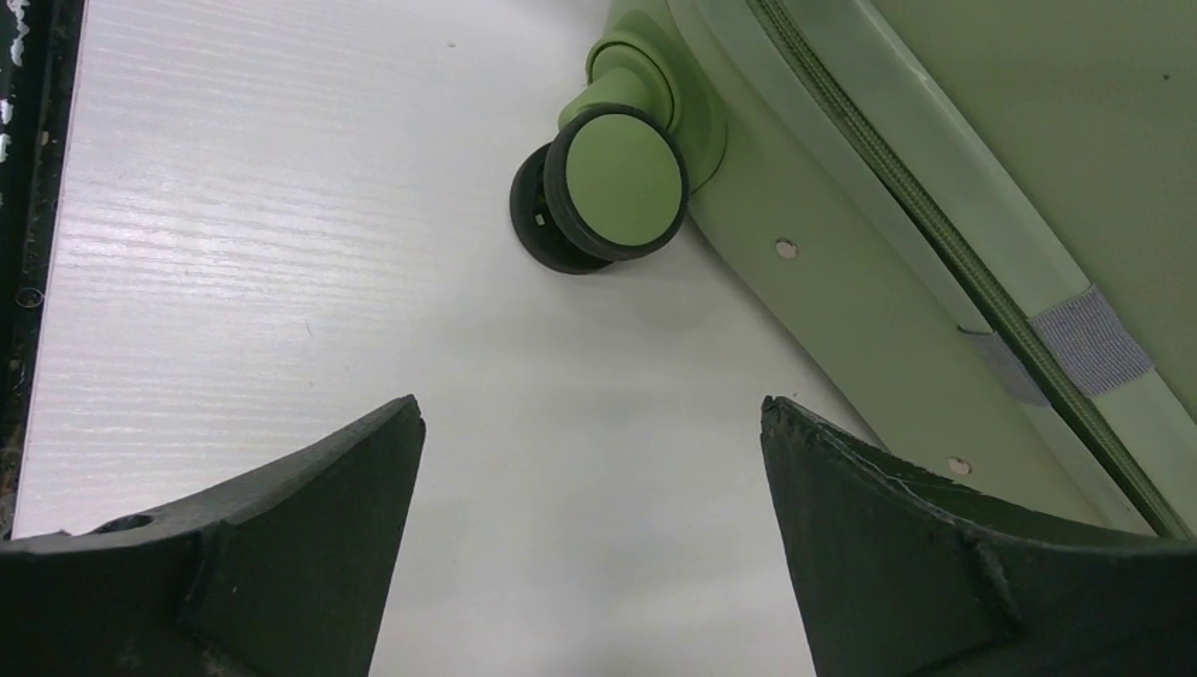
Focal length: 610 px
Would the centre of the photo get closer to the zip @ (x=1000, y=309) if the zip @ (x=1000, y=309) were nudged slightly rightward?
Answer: No
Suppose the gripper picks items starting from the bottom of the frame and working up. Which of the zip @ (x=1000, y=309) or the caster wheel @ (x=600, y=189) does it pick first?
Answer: The zip
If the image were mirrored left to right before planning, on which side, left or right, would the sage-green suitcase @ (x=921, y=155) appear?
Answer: Left
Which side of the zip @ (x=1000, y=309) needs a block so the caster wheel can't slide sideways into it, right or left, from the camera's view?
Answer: Left
